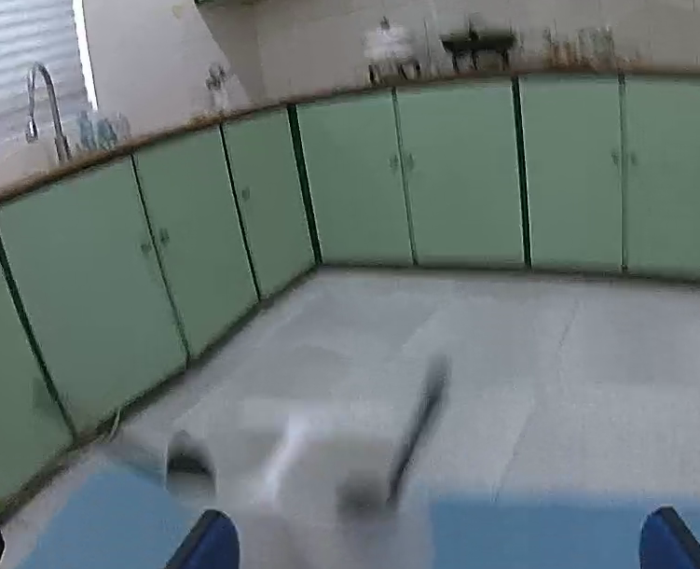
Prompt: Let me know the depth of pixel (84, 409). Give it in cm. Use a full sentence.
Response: The range from the camera to pixel (84, 409) is 149 centimeters.

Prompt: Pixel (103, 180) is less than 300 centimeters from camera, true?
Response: Yes

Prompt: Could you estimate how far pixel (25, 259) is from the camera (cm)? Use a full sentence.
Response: The range from the camera to pixel (25, 259) is 133 centimeters.

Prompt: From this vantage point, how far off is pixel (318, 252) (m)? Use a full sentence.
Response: Pixel (318, 252) lies at roughly 2.50 meters from the camera.

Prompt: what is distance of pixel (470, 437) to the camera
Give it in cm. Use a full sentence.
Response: From the lens, pixel (470, 437) is about 126 centimeters away.

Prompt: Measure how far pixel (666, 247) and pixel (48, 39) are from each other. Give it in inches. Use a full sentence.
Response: Between pixel (666, 247) and pixel (48, 39), the distance is 94 inches.

